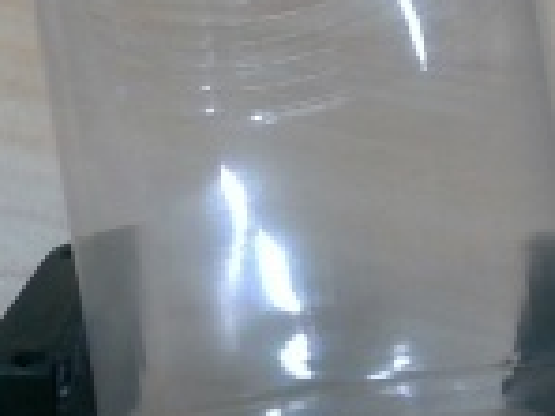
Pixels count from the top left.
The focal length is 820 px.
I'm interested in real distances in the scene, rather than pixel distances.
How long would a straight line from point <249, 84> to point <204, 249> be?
About 16 mm.
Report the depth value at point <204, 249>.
About 73 mm.
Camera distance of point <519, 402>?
About 73 mm.
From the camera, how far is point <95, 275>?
About 75 mm.
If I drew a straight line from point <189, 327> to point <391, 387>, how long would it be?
About 19 mm.
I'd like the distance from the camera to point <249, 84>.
About 77 mm.
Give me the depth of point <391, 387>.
About 72 mm.
